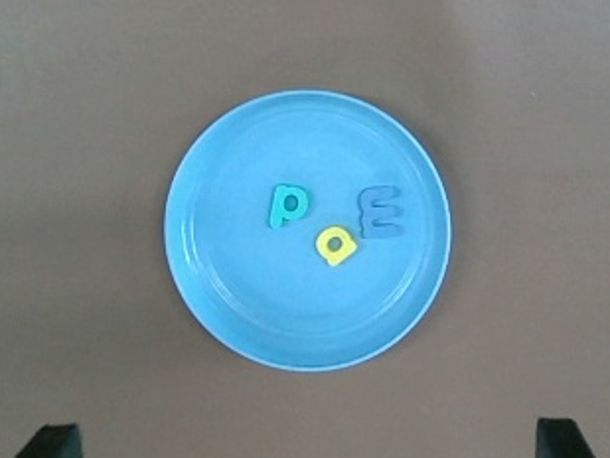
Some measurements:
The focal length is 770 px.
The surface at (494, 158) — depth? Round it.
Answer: About 21 in from the camera.
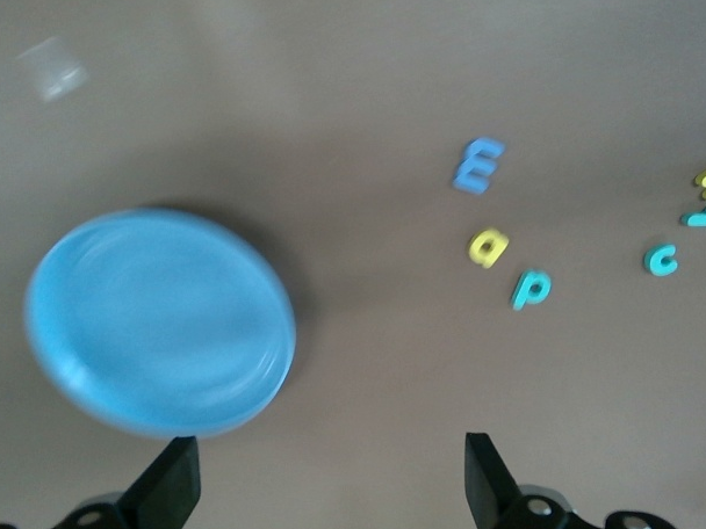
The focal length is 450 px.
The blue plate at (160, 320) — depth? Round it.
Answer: About 14 in from the camera.
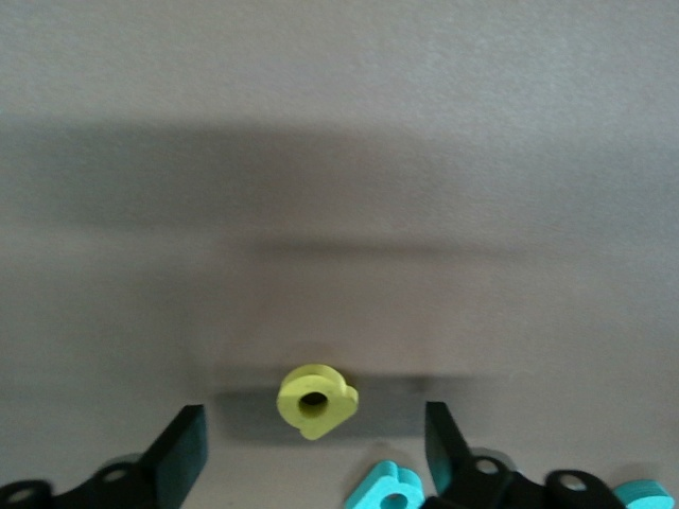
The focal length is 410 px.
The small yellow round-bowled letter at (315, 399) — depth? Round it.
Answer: About 6 in from the camera.
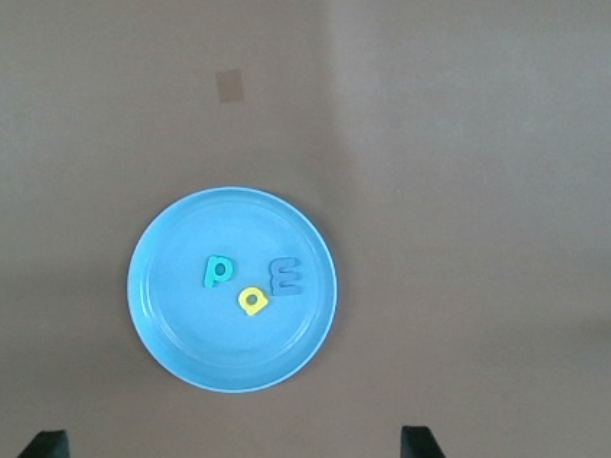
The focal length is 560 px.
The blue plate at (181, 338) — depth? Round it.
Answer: About 21 in from the camera.
